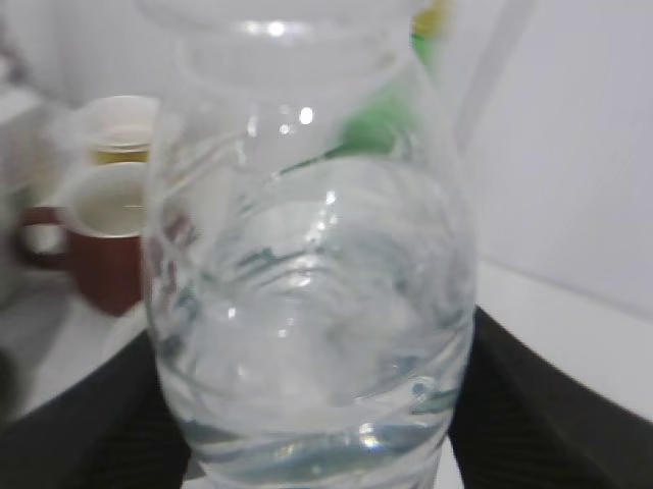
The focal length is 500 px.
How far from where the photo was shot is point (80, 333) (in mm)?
355

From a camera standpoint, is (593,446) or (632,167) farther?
(632,167)

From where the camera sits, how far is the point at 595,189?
1.285 ft

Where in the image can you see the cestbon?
[306,284]

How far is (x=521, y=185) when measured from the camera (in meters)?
0.409

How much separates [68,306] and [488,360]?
0.361 metres

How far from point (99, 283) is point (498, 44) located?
31.4 centimetres

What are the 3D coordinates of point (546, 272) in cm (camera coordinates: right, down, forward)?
(19.0, 4.1, 44.0)

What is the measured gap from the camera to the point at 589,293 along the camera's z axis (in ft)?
1.417

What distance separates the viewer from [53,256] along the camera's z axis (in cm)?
39.0

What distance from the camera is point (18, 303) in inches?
14.50

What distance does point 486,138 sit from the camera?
0.398 metres

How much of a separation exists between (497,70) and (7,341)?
1.285 feet

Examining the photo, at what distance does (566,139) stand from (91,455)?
385mm

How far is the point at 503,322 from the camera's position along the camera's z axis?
0.400m

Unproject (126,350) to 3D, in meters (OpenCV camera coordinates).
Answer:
(-0.037, 0.023, 0.091)

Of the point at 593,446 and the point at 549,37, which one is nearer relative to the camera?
the point at 593,446

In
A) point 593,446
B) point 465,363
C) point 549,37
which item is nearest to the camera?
point 593,446
